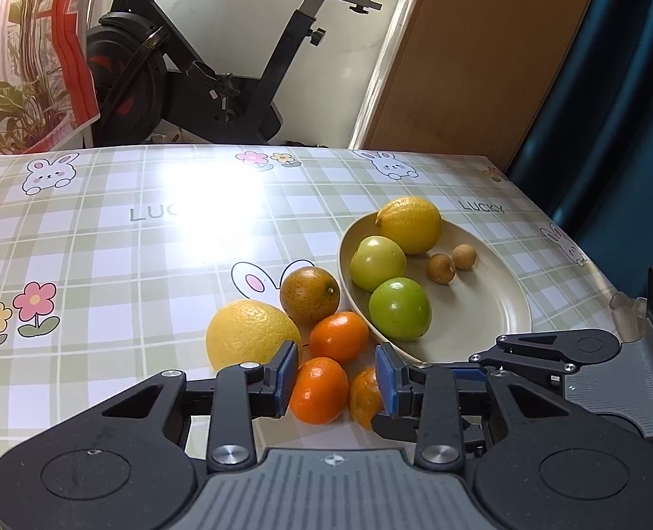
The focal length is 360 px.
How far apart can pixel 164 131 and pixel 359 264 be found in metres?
1.169

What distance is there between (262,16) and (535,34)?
2.973 feet

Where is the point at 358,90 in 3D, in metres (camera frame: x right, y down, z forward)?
(0.109, -0.615, 1.151)

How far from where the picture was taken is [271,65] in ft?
2.832

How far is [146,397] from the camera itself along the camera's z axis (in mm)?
79

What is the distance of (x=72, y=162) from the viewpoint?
1.077 feet

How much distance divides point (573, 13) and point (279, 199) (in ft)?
2.137

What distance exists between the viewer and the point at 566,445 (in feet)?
0.169

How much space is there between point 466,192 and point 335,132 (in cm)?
88.3

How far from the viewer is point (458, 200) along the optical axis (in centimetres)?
46.8

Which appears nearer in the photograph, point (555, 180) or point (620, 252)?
point (620, 252)

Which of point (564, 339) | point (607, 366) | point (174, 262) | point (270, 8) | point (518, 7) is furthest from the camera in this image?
point (270, 8)

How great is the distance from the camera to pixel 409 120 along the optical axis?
644 millimetres

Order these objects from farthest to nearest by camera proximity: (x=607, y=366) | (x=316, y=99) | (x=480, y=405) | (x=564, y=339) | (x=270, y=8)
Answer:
(x=316, y=99), (x=270, y=8), (x=564, y=339), (x=607, y=366), (x=480, y=405)

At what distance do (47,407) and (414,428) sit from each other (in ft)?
0.726

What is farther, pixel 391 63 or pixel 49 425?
pixel 391 63

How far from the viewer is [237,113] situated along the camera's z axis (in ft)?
3.176

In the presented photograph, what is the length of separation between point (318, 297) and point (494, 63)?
1.919 feet

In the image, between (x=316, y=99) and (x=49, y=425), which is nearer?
(x=49, y=425)

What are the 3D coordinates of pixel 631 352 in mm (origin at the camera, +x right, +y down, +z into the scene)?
(176, 51, 145)

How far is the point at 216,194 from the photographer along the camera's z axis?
0.346 m

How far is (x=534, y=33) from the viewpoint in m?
0.469

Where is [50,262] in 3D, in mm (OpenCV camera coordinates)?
(-230, -3, 231)
